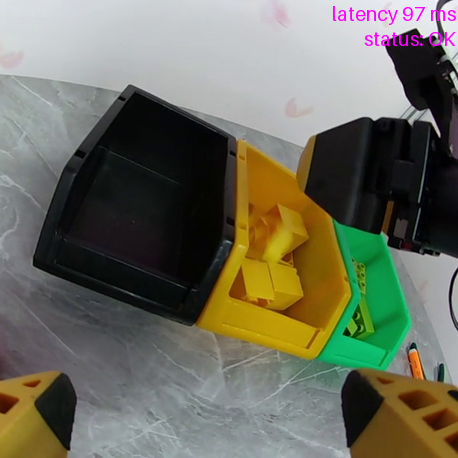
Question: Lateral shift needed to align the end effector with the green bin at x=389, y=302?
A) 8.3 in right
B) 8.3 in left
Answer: A

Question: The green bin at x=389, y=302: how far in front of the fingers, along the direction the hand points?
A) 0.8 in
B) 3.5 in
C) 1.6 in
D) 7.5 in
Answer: D

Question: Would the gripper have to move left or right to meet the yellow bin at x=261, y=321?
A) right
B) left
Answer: A

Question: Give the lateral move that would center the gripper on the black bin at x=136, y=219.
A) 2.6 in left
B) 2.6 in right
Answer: A

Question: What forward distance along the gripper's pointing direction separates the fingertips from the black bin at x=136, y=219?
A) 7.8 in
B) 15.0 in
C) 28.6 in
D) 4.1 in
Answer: A

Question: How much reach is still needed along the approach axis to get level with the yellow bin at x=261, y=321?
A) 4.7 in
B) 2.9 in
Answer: A

